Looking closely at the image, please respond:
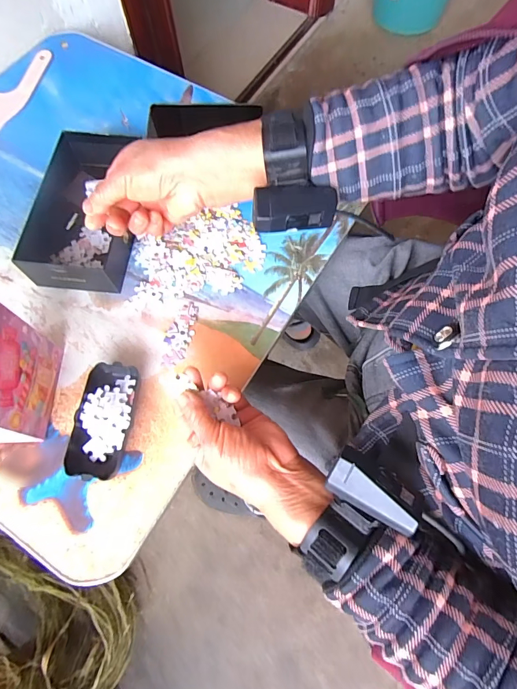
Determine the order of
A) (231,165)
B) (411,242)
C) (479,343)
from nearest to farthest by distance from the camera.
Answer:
1. (479,343)
2. (231,165)
3. (411,242)

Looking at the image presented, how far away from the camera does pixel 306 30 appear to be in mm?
1349

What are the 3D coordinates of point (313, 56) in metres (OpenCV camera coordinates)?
(0.183, -0.958, 1.278)

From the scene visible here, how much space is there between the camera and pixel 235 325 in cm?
43.2

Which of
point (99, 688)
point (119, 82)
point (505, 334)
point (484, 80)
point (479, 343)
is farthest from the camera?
point (99, 688)

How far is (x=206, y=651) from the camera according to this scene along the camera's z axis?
724mm

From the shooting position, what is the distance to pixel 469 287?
25.7 cm

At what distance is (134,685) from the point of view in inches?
27.27

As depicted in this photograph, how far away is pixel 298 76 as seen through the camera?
1251 millimetres

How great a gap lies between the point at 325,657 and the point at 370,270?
73.2 cm

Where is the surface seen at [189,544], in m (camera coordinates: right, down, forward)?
(-0.146, 0.424, 0.814)

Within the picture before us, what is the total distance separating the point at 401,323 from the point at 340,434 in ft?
0.482

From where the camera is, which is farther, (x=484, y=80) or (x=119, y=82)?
(x=119, y=82)

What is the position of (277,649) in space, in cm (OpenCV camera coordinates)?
(3.6, 57.9, 72.9)

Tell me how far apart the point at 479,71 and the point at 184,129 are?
40.3 centimetres

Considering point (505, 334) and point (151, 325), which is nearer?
point (505, 334)

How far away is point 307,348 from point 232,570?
1.674 feet

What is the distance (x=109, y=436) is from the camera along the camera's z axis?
0.370 meters

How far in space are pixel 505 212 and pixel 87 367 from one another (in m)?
0.390

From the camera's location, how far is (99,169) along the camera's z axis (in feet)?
1.683

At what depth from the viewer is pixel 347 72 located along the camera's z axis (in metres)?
1.238

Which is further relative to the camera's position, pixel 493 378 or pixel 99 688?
pixel 99 688

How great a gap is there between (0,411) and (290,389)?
282 millimetres
